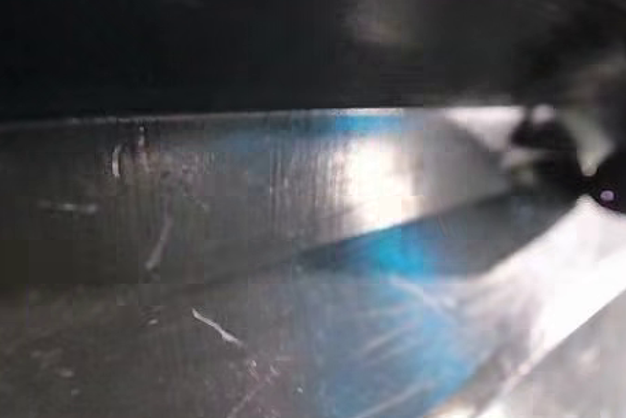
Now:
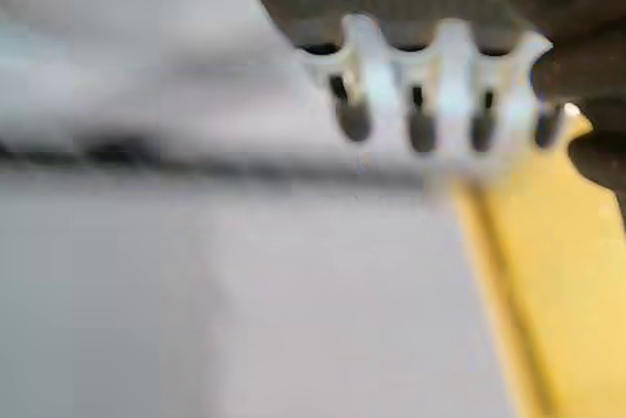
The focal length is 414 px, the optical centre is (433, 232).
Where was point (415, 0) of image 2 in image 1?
moved
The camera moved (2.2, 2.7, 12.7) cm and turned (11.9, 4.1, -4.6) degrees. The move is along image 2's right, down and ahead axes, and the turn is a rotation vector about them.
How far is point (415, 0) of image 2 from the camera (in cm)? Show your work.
In image 1: it moved, so can't triangulate
Depth by eye ≈ 9.1 cm
